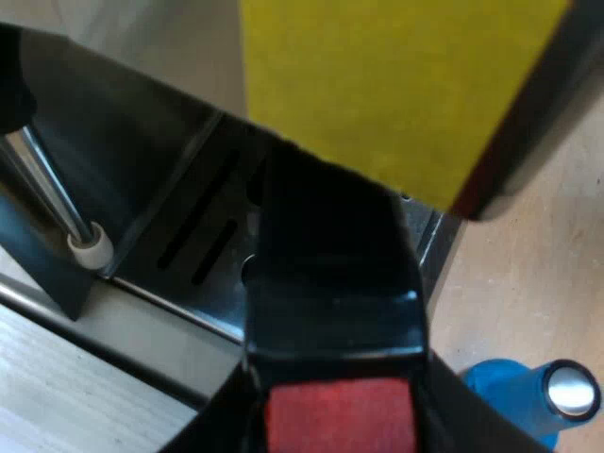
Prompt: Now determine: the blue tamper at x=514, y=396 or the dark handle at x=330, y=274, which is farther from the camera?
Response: the blue tamper

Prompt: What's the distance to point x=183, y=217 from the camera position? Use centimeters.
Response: Roughly 25.7cm.

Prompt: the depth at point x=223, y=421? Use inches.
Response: Estimated at 3.2in.

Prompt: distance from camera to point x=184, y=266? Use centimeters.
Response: About 24.6cm.

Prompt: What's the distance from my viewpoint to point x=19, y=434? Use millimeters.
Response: 216mm, roughly.

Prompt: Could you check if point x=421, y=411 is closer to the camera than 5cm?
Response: no

